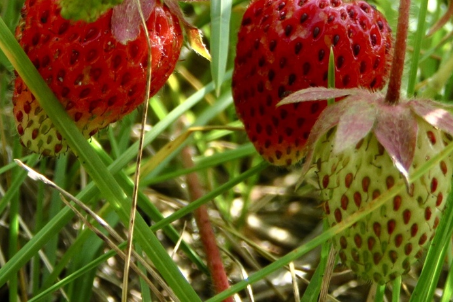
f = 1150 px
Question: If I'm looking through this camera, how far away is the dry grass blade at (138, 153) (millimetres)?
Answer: 113 mm

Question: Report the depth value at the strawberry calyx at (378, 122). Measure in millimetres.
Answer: 113 mm

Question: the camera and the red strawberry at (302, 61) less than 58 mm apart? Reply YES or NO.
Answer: NO

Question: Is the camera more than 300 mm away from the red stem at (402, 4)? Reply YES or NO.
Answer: NO

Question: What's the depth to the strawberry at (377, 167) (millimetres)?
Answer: 112 mm

